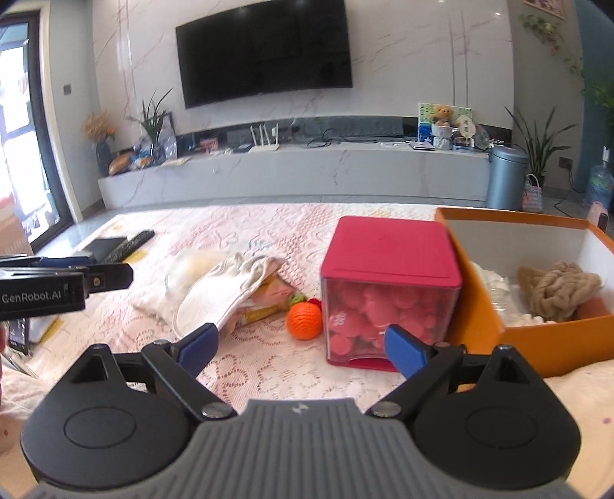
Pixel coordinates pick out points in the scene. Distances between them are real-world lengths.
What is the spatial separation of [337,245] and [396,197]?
1593 millimetres

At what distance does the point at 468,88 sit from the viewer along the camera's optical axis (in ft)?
4.670

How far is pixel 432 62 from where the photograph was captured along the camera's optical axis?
4.566ft

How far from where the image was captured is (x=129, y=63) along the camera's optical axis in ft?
5.332

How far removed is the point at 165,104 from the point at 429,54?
193.0 centimetres

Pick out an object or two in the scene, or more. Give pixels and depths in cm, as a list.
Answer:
- orange box (537, 342): 15.4 cm
- orange woven ball (304, 323): 30.5 cm

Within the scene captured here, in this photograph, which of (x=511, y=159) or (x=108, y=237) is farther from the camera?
(x=511, y=159)

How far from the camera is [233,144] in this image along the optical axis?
1.952 metres

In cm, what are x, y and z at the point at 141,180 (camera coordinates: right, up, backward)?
(-127.8, 61.4, -195.0)

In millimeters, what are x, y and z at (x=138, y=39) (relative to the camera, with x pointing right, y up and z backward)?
(-1319, 1744, -1500)

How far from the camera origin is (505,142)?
152.8 cm

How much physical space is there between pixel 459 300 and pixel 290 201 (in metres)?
1.613

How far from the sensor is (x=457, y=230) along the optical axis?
330mm

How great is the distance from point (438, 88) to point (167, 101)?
1946mm

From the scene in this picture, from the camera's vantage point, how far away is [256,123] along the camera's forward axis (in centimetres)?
183.9

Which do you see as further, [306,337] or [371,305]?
[306,337]

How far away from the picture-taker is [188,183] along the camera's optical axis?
1901mm

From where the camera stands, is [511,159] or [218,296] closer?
[218,296]
